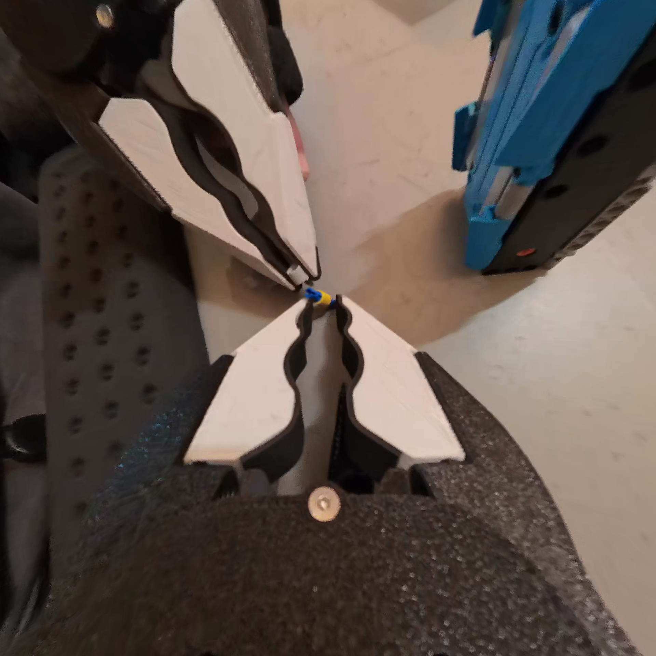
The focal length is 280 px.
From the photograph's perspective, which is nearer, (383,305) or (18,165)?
(383,305)

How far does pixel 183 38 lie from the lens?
9.5cm

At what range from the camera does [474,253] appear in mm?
120

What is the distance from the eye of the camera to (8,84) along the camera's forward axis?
18.9cm

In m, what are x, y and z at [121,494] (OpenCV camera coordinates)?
(-0.042, 0.034, 0.056)

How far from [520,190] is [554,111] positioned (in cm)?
2.5

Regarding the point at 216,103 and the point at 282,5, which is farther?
the point at 282,5

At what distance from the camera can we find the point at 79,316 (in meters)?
0.17

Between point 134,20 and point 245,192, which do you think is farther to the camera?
point 245,192

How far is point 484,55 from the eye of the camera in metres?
0.17

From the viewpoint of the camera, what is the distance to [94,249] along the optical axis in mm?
178

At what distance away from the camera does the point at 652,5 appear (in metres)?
0.04

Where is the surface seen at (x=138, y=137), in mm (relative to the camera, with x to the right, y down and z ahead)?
(-76, -76, 110)

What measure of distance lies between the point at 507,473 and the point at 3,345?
1.087ft

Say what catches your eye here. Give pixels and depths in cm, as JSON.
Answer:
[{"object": "tabletop", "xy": [497, 372], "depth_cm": 13.0}, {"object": "tiny blue-and-yellow pin", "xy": [318, 295], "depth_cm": 14.0}]

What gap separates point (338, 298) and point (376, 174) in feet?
0.29

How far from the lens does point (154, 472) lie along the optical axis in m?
0.06

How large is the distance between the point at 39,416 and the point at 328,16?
35.4cm
